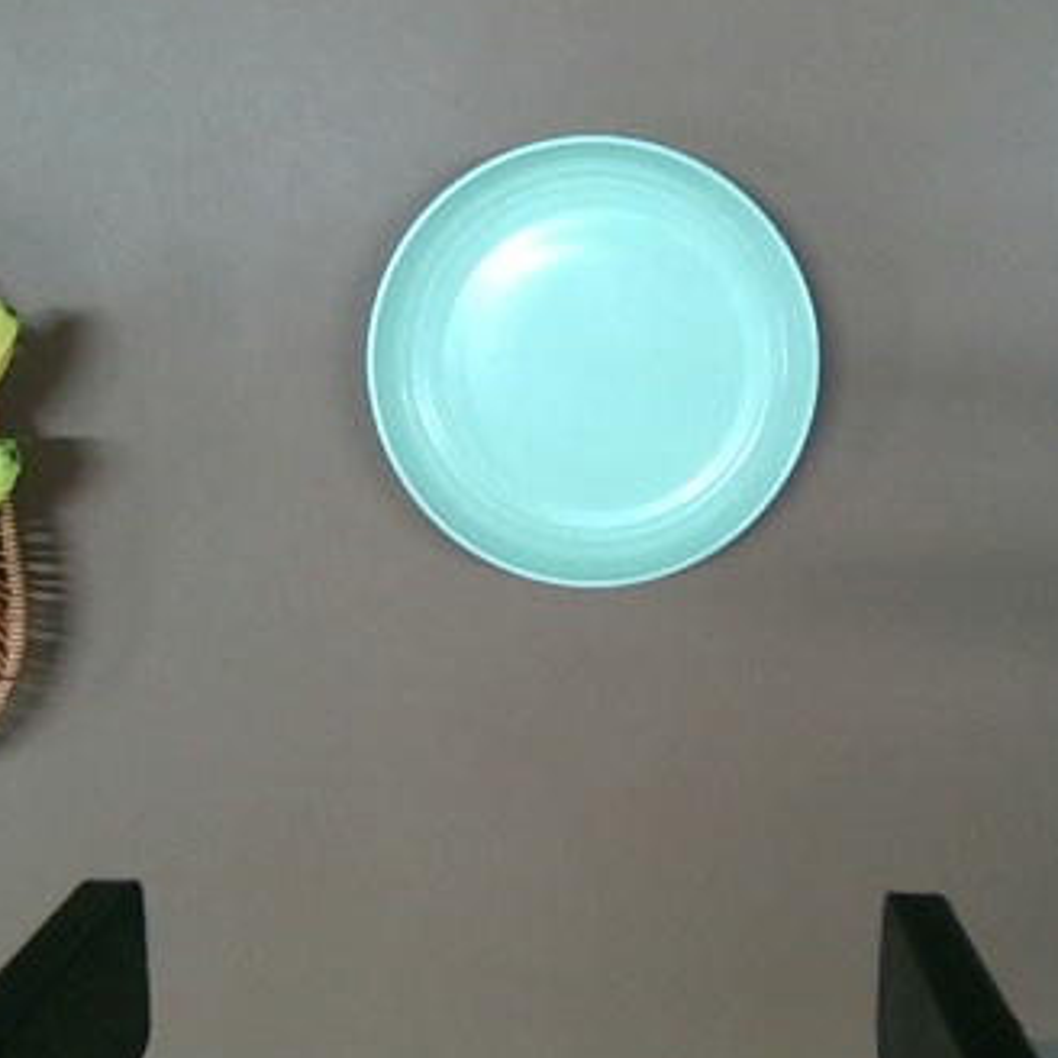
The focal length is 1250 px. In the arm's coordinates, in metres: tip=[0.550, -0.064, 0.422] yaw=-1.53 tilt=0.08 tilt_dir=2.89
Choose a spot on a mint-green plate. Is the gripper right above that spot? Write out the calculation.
Mint-green plate: pixel (595, 340)
Where the gripper would land: (592, 479)
Offset right in the picture ≈ 0.003 m
Offset up in the picture ≈ 0.064 m
Picture right, in the arm's axes = (cos(yaw), sin(yaw)) = (cos(-1.53), sin(-1.53)) = (0.041, -0.999)
Picture up, in the arm's axes = (-sin(yaw), cos(yaw)) = (0.999, 0.041)
Move = offset right × picture right + offset up × picture up = 0.003 × (0.041, -0.999) + 0.064 × (0.999, 0.041) = (0.064, 0.000) m
Goal = tip + move = (0.550, -0.064) + (0.064, 0.000) = (0.614, -0.064) m
Length of the move = √(0.064² + 0.000²) = 0.064 m
Lined up (within 0.02 m)? 0.064 ≥ 0.02, so no
